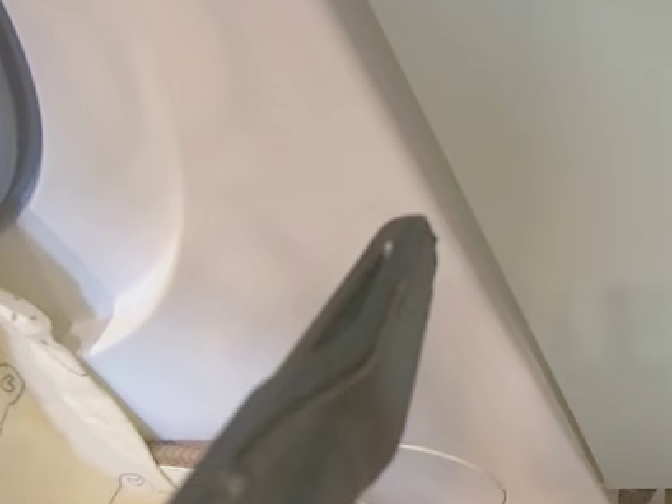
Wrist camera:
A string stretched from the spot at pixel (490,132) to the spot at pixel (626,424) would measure twenty centimetres.
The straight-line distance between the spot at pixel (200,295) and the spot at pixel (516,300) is fifteen centimetres.
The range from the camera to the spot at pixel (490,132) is twenty-seven centimetres.
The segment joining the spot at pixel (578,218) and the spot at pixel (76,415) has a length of thirty-five centimetres.
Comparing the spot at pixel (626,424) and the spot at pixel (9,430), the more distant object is the spot at pixel (9,430).
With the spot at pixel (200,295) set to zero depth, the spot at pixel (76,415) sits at thirteen centimetres.
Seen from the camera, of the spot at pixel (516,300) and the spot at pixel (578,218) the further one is the spot at pixel (516,300).
